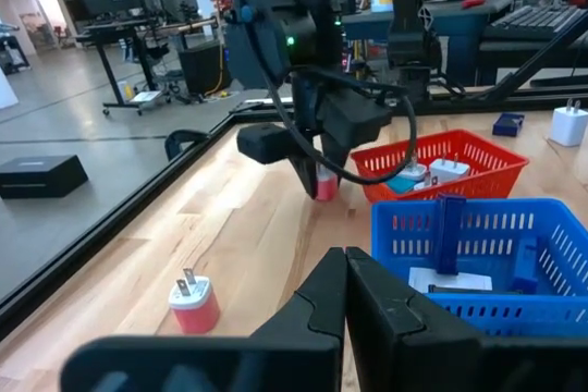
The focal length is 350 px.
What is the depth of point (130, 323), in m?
0.298
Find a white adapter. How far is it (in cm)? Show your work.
Position in the image: (572, 119)
Edges: (567, 146), (573, 102)
Span in the image = sqrt((573 - 567)**2 + (146 - 102)**2) = 44 px
Real span ~ 6.3 cm
Distance from the camera = focal length * real span / span in the image = 350 * 6.3 / 44 = 50.1 cm
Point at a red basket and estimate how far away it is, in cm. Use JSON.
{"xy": [491, 188], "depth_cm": 34.6}
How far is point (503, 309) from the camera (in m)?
0.214
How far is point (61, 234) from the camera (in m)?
1.976
